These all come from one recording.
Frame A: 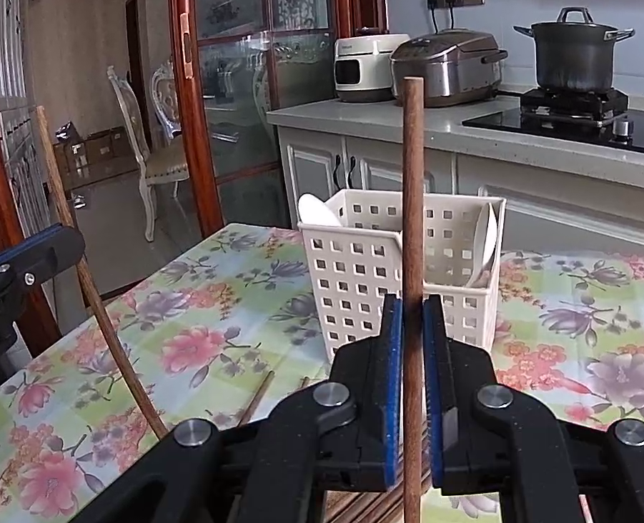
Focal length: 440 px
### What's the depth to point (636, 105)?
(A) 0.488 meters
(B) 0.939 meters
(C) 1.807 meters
(B)

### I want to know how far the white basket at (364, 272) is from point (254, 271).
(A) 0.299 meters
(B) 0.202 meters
(A)

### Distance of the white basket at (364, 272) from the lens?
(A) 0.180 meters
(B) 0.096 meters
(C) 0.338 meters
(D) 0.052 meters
(C)

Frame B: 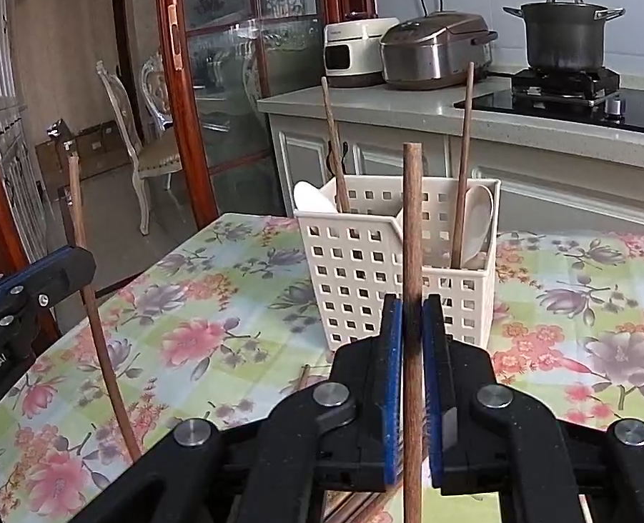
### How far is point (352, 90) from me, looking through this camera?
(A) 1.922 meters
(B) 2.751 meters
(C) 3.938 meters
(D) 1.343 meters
(D)

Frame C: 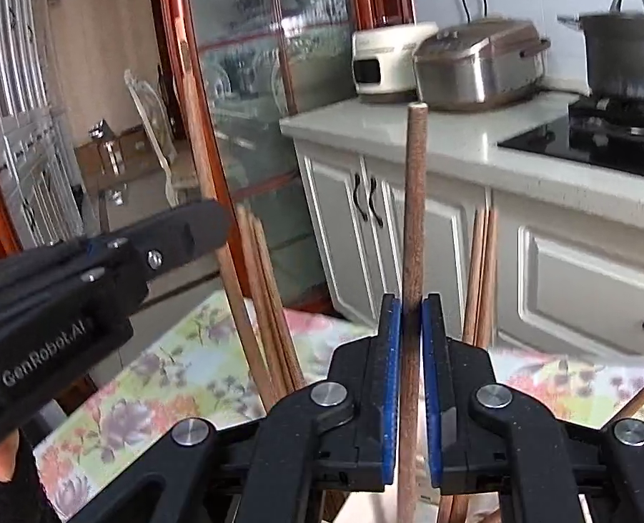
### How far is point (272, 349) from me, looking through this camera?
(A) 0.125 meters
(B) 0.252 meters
(B)

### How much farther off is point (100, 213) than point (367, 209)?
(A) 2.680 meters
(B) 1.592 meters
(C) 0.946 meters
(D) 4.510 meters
(A)

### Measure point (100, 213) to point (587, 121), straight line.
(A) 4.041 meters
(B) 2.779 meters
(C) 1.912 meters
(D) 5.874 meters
(A)

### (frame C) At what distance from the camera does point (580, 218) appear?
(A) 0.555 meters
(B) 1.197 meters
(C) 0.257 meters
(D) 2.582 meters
(A)

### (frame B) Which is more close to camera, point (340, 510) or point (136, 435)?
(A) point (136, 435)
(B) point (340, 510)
(B)

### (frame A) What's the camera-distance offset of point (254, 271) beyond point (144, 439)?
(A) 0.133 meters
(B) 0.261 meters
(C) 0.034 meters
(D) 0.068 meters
(B)

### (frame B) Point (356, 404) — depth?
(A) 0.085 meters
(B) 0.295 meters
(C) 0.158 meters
(A)

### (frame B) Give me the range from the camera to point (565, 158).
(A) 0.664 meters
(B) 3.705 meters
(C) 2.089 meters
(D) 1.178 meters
(A)

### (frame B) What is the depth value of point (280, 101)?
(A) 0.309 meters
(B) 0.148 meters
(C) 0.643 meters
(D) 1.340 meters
(D)

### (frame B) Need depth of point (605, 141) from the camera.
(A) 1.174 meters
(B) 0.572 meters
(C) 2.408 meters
(B)

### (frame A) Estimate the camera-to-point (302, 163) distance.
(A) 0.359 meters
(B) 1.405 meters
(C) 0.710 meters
(B)

